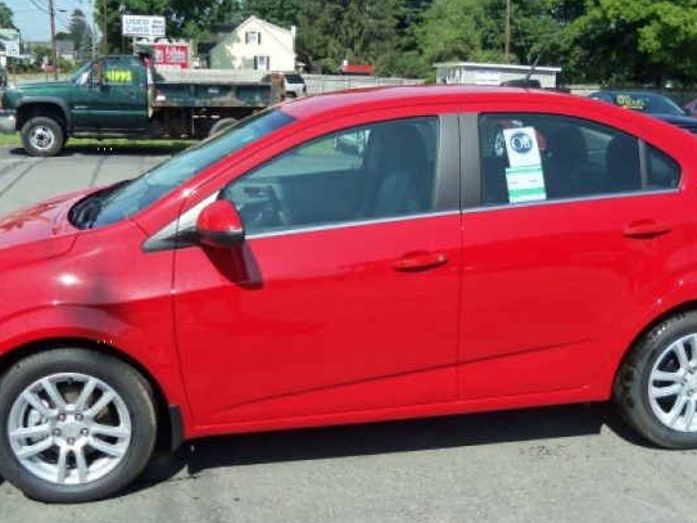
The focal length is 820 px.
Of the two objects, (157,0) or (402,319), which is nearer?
(402,319)

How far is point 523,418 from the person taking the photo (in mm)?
4424

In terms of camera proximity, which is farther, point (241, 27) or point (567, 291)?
point (241, 27)

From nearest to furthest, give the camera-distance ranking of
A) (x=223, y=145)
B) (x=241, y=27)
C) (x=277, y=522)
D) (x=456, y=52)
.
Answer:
1. (x=277, y=522)
2. (x=223, y=145)
3. (x=456, y=52)
4. (x=241, y=27)

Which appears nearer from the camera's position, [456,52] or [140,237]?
[140,237]

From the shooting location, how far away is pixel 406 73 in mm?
69075

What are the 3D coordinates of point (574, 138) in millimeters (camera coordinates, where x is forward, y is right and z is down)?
(3863, 1063, -579)

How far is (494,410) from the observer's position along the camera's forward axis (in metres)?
4.06

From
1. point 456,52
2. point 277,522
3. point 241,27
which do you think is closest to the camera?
point 277,522

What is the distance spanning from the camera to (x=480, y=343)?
3.67 meters

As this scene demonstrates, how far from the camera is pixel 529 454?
399cm

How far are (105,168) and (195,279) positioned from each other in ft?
40.3

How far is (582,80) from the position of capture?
2128 inches

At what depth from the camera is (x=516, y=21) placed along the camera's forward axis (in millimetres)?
60649

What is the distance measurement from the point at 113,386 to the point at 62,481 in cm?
49

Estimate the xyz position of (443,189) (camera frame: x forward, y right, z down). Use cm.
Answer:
(365, 42, -32)

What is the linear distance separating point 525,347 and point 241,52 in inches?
2975

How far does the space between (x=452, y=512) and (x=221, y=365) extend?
1.15m

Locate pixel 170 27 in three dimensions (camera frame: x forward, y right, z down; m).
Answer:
(68.66, -14.82, -19.41)

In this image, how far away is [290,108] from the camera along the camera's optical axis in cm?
412

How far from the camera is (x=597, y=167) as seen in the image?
12.7ft

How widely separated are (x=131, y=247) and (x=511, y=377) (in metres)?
1.79

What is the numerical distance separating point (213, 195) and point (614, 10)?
1916 inches
